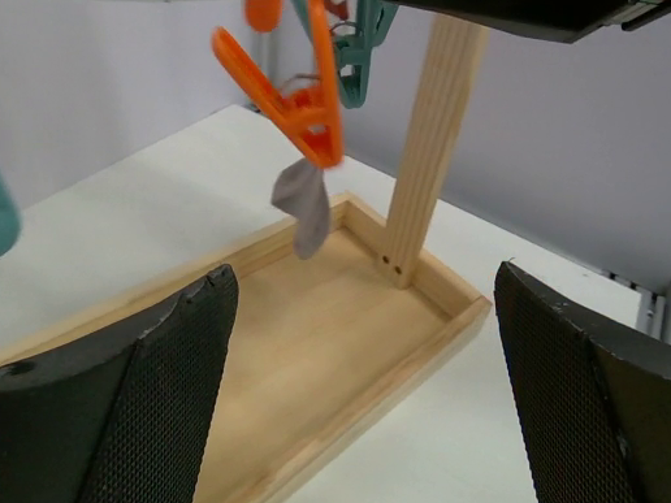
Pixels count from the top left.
In the approach direction, what's the distance between the fingertips and the teal clip at column 375, row 14? Reply in plain English.
About 9.3 centimetres, forward only.
How much left-right adjustment before the fingers are lined up with the teal clip at column 375, row 14? Reply in plain English.
Approximately 0.4 centimetres right.
